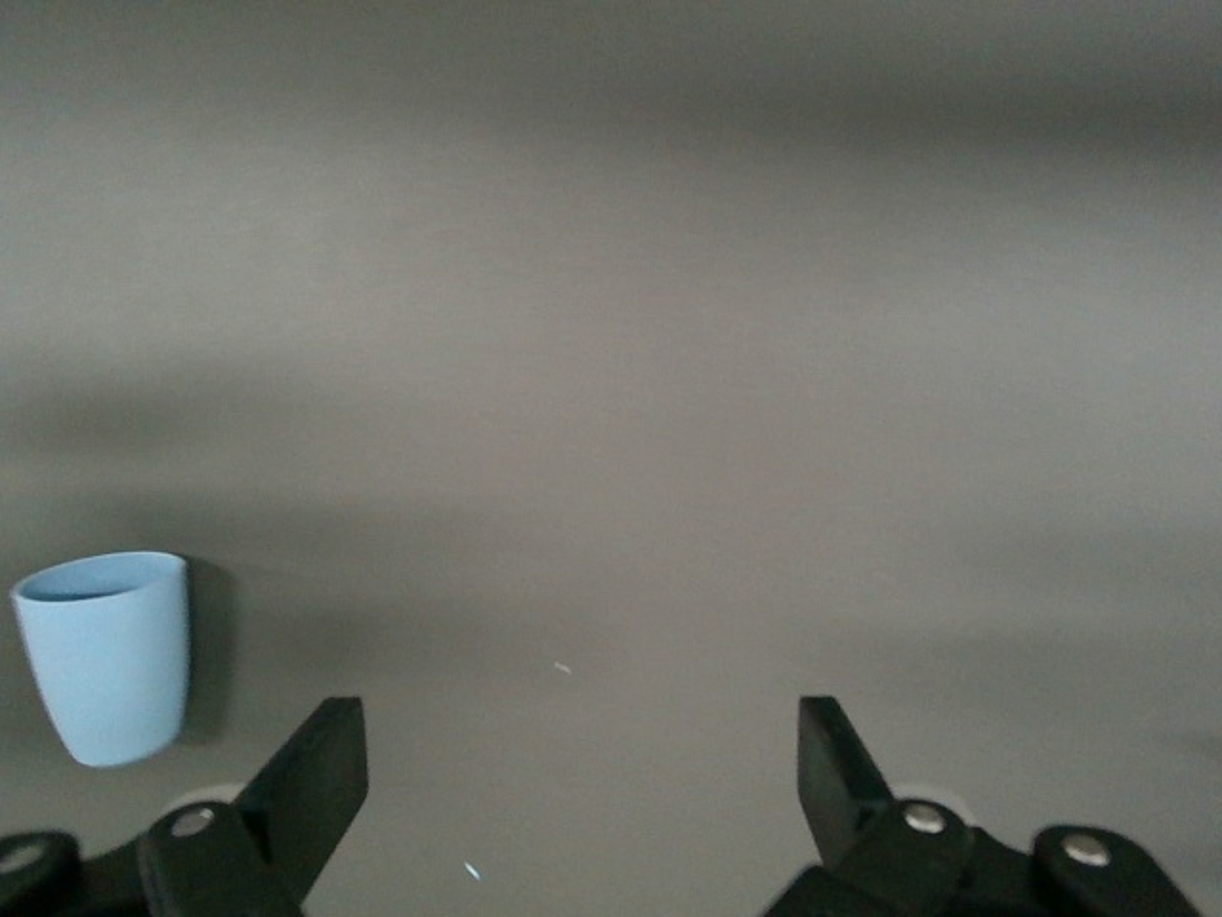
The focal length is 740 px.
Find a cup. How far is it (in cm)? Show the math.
Pixel: (104, 625)
Edges: (98, 557), (105, 765)
Apparent size = √((105 − 98)² + (765 − 557)²) = 208 px
True size ≈ 12.0 cm
Depth = focal length × true size / apparent size = 740 × 12.0 / 208 = 42.7 cm
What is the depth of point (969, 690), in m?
0.42
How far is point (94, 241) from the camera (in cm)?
42.2
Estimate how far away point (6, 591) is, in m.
0.46
